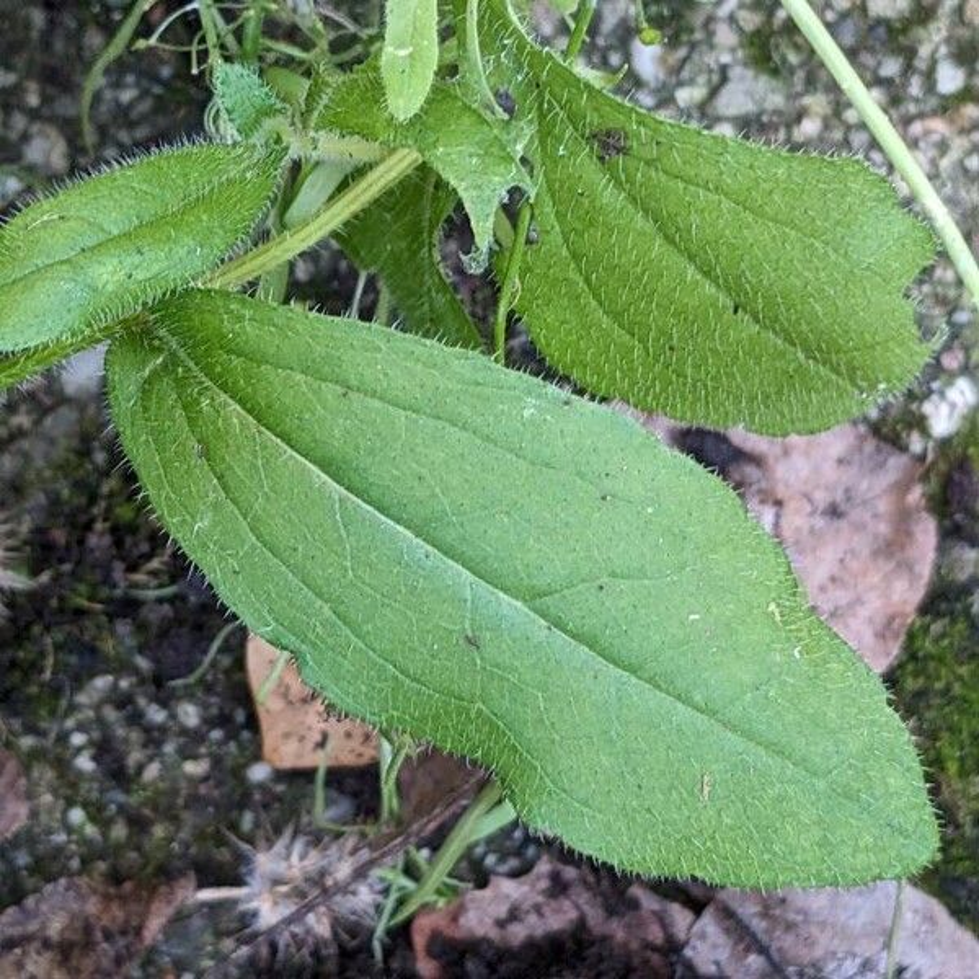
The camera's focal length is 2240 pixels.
Tell me the actual length of the twig at pixel 359,870. Round it.
approx. 0.03 meters
which one closer to camera, the dry brown leaf at pixel 836,522 or the hairy leaf at pixel 521,593?
the hairy leaf
Length of the hairy leaf at pixel 521,593 (longest side)? Round it.
approx. 0.07 meters
How far into the scene is the twig at pixel 359,870, counting from the camera? Round it.
approx. 0.20 meters
